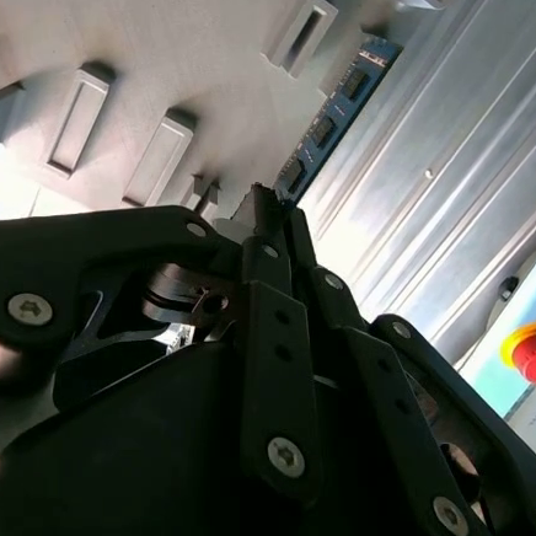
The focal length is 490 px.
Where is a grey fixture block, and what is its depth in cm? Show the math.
Position in the image: (306, 26)
Edges: (284, 23), (318, 44)
Size in pixels = sqrt((318 - 284)^2 + (44 - 23)^2) = 40 px
True size ≈ 1.8 cm
Distance from the camera = focal length * true size / size in pixels = 490 * 1.8 / 40 = 22.1 cm
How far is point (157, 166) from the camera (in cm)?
26.6
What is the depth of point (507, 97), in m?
0.268
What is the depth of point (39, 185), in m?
0.277
